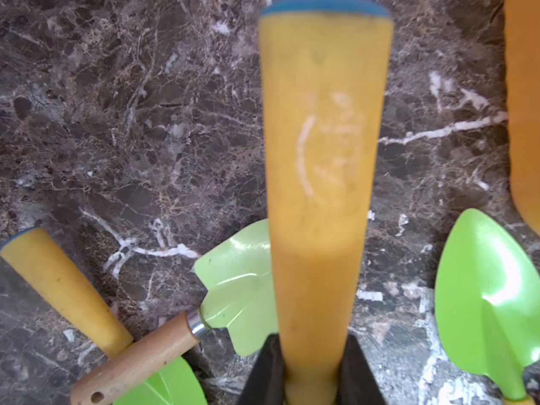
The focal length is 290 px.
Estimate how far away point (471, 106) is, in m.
0.201
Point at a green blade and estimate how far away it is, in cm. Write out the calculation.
Pixel: (492, 306)
Edge pixels: (455, 364), (526, 254)
Span in pixels = √((526 − 455)² + (364 − 254)²) = 131 px
Real span ≈ 8.1 cm
Depth = focal length × real span ÷ span in pixels = 290 × 8.1 ÷ 131 = 17.9 cm
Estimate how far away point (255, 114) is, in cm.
21.5
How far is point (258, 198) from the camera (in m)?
0.212
